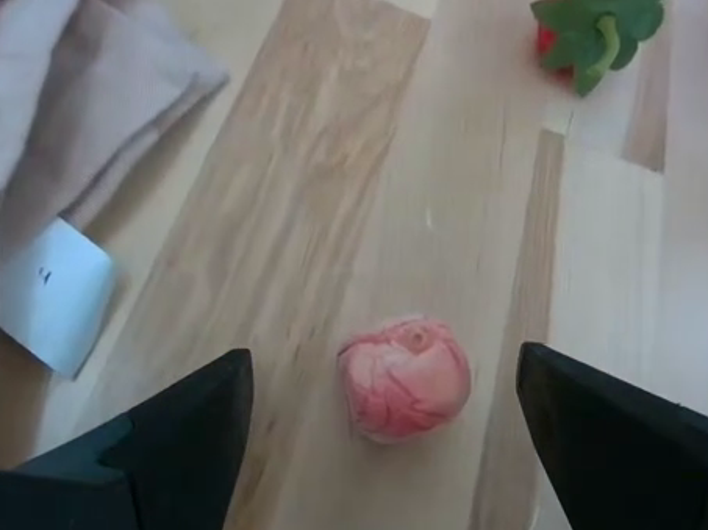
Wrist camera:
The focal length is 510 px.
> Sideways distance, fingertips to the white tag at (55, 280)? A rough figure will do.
7 cm left, roughly.
